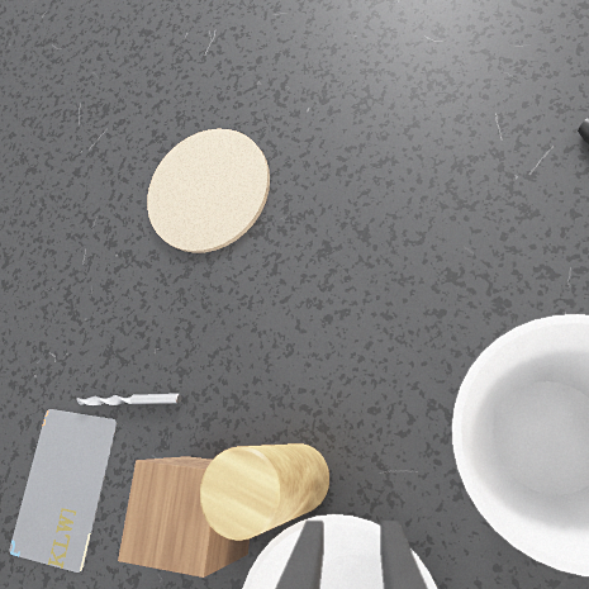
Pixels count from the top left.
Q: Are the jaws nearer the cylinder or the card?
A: cylinder
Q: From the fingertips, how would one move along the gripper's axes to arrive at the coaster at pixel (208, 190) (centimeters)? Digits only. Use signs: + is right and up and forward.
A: -9.5, 12.0, 19.8
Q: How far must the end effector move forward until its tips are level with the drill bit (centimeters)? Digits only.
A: 16.0
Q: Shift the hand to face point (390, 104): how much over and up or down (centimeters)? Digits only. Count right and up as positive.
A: 2.3, 17.2
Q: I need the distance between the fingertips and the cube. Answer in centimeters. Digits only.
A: 13.1
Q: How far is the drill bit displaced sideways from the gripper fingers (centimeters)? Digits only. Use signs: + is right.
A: -13.1
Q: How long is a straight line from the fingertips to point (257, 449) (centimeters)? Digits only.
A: 8.2
